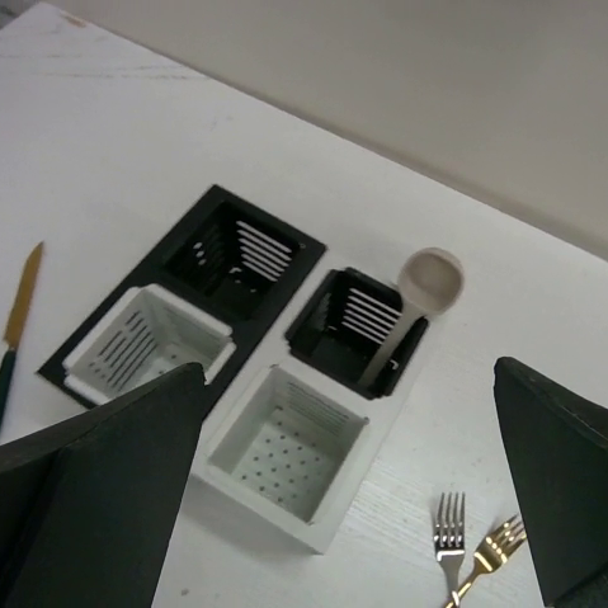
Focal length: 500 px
(1) How far the fingers are from the gold fork near (509, 537) (inches)? Return JSON.
Solution: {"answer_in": 14.5}
(2) Where does the silver fork near (449, 522) sit laterally compared with the fingertips (inches)? Return JSON. Use signs: + is left.
Solution: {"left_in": -3.1}
(3) What depth would a depth sensor at the camera report for the silver fork near (449, 522) (inches)? Return JSON.
Solution: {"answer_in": 17.2}
